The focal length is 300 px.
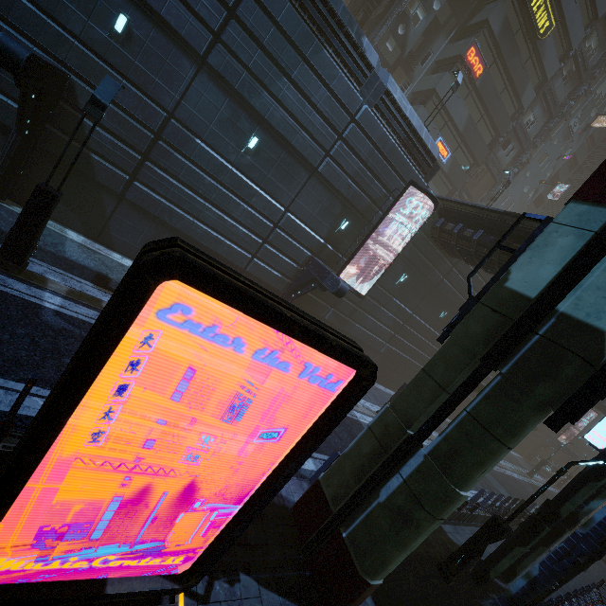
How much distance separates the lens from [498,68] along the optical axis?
25859 mm

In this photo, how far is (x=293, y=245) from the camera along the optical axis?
1577cm

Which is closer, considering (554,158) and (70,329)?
(70,329)

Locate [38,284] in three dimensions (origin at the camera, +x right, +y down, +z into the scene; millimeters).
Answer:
(-7267, -507, 8320)

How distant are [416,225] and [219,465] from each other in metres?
16.4

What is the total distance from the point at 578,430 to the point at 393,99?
193ft

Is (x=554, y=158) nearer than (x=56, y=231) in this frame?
No

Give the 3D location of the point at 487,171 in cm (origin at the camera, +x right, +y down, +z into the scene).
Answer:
(2167, -1543, 3566)

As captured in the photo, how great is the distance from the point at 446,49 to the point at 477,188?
18.6 m

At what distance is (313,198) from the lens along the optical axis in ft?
50.0

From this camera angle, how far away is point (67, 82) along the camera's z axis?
10109mm

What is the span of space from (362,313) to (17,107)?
1773 cm

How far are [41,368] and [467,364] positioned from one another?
28.5 ft

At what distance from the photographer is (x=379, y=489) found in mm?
6145

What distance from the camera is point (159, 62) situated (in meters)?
10.9

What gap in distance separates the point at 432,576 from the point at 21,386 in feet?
38.0

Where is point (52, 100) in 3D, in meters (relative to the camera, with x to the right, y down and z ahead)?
(-8.11, -6.55, 9.81)

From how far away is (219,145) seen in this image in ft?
41.8

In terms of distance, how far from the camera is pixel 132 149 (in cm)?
1176

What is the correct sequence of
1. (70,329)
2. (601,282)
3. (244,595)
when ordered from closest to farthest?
(601,282)
(244,595)
(70,329)

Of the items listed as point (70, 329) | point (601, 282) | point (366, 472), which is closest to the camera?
point (601, 282)

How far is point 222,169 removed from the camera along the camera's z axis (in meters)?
13.0

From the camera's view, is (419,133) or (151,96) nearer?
(151,96)
